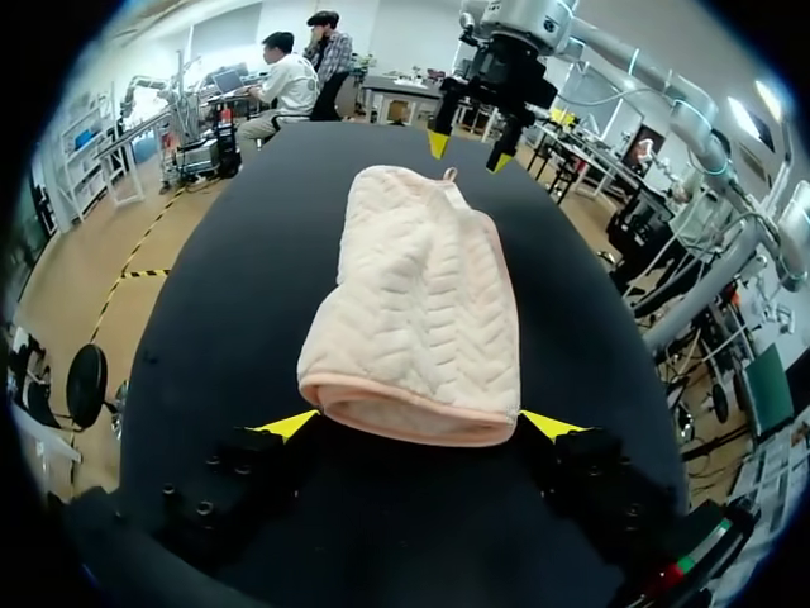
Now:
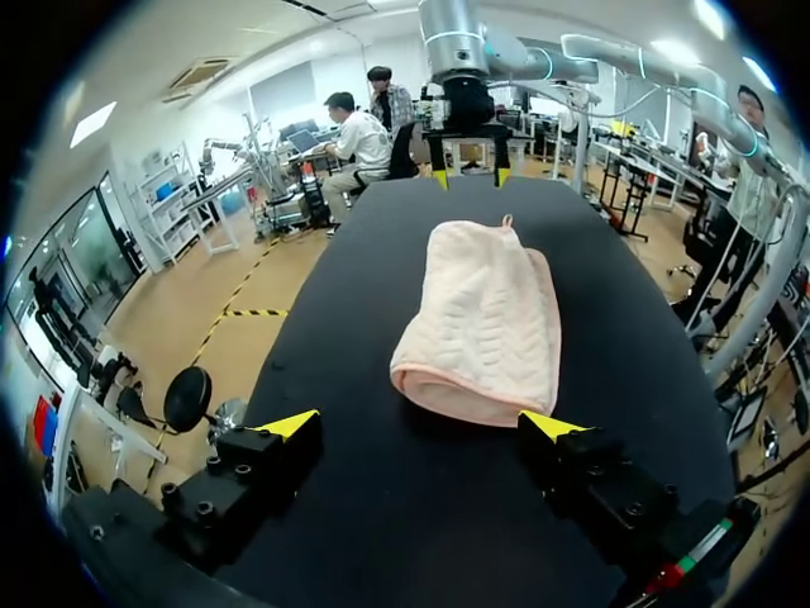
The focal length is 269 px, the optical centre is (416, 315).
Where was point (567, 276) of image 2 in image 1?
[516, 248]
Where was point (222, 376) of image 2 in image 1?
[116, 353]
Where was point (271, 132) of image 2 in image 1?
[199, 72]
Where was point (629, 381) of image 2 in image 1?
[591, 378]
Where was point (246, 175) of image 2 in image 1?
[163, 118]
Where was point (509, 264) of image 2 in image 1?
[457, 224]
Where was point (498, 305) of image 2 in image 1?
[447, 277]
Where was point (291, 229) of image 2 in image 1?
[198, 178]
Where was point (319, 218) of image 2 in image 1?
[228, 167]
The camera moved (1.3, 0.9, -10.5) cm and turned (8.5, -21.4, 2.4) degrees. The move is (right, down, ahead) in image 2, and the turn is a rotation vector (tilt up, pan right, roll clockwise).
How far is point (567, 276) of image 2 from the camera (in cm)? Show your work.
Match in image 1: (516, 248)
Lens distortion: too large to triangulate
Depth by eye: about 41.0 cm
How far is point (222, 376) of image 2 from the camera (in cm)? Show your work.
Match in image 1: (116, 353)
Lens distortion: too large to triangulate
Depth by eye: about 130.4 cm
